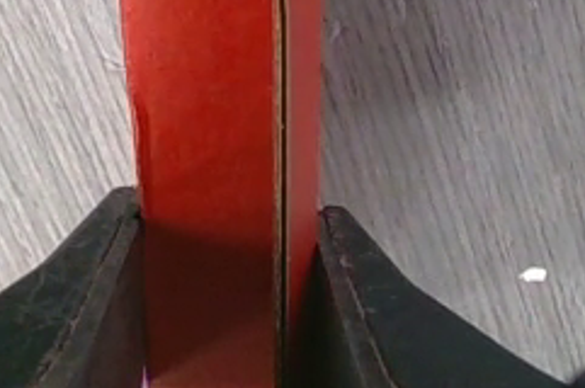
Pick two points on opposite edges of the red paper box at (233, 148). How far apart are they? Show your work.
Actual size ~ 2.3 cm
Edge pixels: (138, 150), (317, 147)
Apparent size = sqrt((317 - 138)**2 + (150 - 147)**2) = 179 px
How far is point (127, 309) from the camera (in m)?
0.110
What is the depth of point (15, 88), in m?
0.211
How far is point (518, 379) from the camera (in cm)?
7.9
